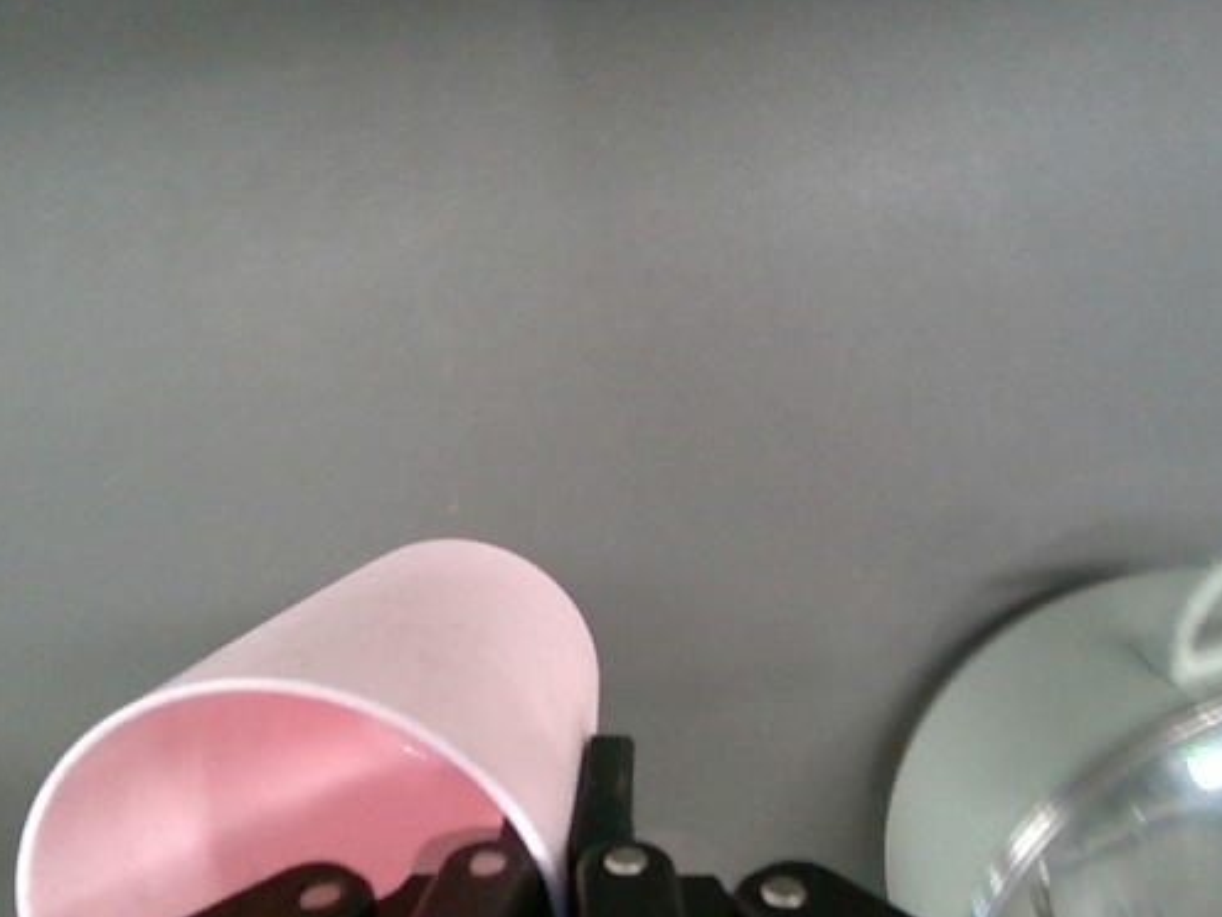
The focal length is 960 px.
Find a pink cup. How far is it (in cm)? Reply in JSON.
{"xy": [405, 713], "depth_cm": 11.7}
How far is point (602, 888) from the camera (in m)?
0.11
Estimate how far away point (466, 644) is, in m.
0.14
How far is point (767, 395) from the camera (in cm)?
40.7
